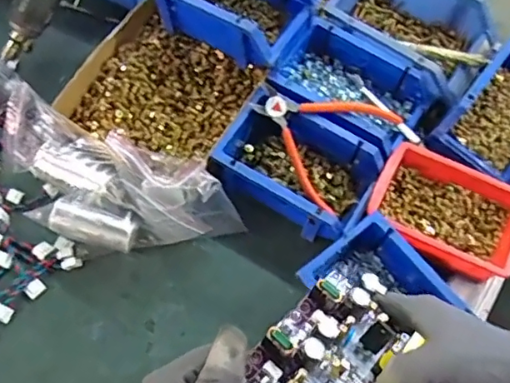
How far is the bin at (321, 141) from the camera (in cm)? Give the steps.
Opposite edges: (226, 130), (363, 212)
Actual span ≈ 16.7 cm
Span in the image = √((363 - 226)² + (212 - 130)²) = 160 px
Focal length ≈ 550 px
Depth = focal length · actual span / span in the image = 550 · 16.7 / 160 = 57.4 cm
